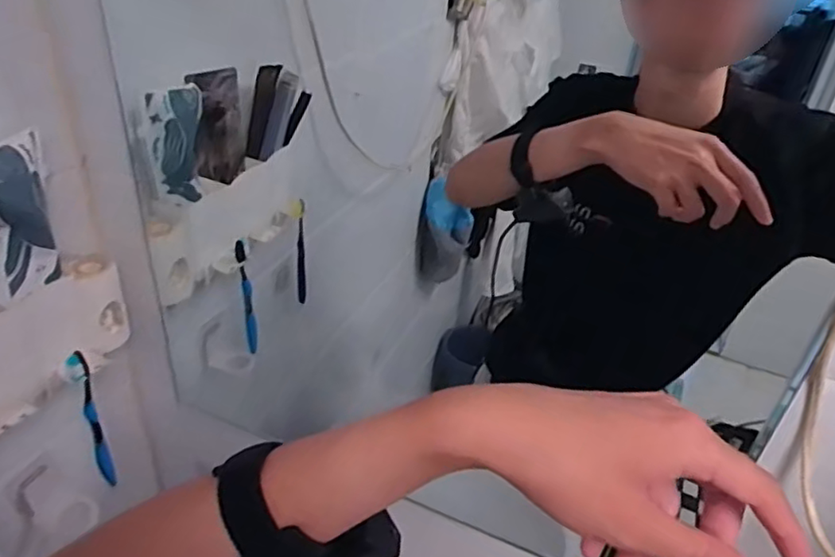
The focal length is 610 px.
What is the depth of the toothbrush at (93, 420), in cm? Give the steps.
Edge pixels: (73, 353), (114, 485)
Physical size across the view: about 14.4 cm
Size in pixels = sqrt((114 - 73)^2 + (485 - 353)^2) = 138 px
Depth = focal length * physical size / size in pixels = 610 * 14.4 / 138 = 63.7 cm
